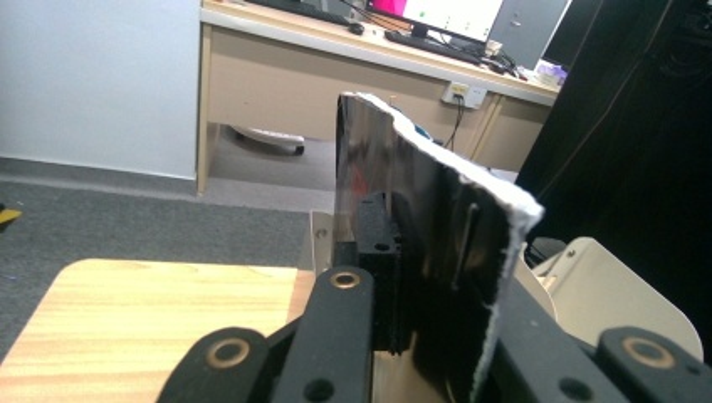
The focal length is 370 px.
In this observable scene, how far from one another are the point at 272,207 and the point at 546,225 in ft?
3.901

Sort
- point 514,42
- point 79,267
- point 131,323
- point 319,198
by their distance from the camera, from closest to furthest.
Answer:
point 131,323
point 79,267
point 319,198
point 514,42

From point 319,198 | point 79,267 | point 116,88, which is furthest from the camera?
point 319,198

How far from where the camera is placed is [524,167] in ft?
5.014

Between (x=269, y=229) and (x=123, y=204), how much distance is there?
56.0 centimetres

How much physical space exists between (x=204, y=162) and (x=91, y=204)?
427mm

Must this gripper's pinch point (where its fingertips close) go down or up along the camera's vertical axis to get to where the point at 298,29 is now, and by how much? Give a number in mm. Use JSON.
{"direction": "up", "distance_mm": 615}

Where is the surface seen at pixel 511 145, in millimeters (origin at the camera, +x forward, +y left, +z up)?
(1752, -744, 272)

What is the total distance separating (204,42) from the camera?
123.2 cm

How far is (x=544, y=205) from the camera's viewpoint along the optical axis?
1514 millimetres

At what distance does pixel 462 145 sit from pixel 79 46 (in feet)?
4.941

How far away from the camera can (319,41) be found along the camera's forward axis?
1.291 meters

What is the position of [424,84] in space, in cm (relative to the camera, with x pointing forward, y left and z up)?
(148.7, -27.4, 47.7)

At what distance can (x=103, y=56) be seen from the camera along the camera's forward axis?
119.9 centimetres

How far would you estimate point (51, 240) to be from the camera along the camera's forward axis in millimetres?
1173

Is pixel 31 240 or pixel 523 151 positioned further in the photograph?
pixel 523 151

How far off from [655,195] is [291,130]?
137.9cm

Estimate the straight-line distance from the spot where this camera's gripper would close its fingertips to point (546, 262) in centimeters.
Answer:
34.6

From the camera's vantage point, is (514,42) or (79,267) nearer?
(79,267)

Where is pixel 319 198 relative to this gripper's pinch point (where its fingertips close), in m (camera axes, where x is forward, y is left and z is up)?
(1.663, 0.189, 0.020)

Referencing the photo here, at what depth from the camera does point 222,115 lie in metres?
1.399

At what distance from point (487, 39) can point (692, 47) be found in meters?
0.822

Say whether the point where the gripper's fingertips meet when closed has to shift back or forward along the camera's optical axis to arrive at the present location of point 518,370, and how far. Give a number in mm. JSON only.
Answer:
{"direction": "back", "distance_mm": 62}

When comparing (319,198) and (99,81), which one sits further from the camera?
(319,198)

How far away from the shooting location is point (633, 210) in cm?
135.6

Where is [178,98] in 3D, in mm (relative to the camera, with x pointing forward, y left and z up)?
(1318, 647, 376)

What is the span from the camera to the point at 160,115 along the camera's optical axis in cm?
134.1
